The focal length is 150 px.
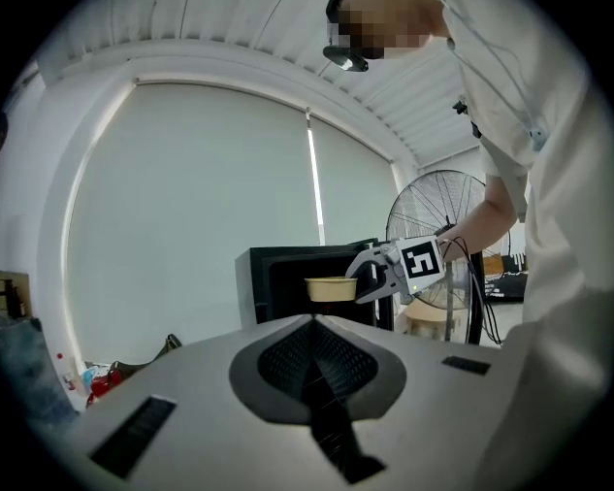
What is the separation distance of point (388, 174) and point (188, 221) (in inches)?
98.05

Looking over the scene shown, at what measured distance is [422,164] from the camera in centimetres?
222.2

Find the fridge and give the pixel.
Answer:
(278, 278)

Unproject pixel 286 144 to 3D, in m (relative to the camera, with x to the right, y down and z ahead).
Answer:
(-0.169, -0.837, 1.062)

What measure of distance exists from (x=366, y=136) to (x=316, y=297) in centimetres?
219.2

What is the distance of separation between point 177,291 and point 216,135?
1016 mm

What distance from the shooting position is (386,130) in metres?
1.649

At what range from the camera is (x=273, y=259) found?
29.6cm

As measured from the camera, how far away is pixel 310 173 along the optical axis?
1.154 metres

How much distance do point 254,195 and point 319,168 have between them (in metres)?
0.659

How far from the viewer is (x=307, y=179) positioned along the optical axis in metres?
1.130

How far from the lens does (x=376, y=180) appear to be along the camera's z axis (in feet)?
5.646

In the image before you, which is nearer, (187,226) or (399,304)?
(187,226)

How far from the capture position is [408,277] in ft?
0.695

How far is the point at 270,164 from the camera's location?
97.0cm

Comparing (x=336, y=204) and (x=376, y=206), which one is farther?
(x=376, y=206)

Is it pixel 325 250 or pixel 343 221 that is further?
pixel 343 221

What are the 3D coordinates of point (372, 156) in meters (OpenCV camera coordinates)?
(0.926, -1.253, 1.773)
